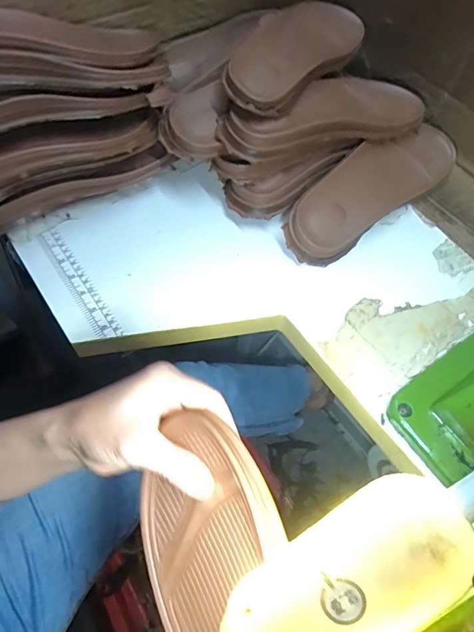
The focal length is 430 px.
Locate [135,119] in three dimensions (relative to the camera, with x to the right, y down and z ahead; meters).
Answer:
(-0.115, -0.222, 0.483)

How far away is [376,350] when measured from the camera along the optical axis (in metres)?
0.449

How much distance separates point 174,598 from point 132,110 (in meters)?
0.459

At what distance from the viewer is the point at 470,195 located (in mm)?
576

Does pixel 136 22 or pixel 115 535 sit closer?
pixel 115 535

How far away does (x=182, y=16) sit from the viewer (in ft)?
1.839

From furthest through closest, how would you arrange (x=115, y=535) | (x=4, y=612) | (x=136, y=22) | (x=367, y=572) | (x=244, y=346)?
(x=244, y=346)
(x=136, y=22)
(x=115, y=535)
(x=4, y=612)
(x=367, y=572)

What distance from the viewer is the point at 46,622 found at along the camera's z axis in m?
0.435

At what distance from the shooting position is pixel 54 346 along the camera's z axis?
35.23 inches

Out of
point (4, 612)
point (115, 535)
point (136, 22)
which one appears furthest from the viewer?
point (136, 22)

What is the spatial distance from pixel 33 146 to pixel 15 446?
294mm

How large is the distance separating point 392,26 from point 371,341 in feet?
1.514

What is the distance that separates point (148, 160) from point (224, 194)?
0.327ft

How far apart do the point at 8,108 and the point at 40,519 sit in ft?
1.357

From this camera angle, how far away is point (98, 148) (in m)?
0.452

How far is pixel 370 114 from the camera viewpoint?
0.539 metres

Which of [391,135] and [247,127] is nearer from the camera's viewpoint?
[247,127]

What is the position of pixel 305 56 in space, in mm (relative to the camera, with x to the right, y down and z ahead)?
(83, -317, 523)

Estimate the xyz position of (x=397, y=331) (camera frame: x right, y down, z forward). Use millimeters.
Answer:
(174, 17, 463)

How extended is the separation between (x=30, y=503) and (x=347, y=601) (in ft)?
1.419

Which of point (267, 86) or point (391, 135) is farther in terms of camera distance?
point (391, 135)

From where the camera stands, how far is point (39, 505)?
450 millimetres

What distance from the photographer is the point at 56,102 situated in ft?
1.417
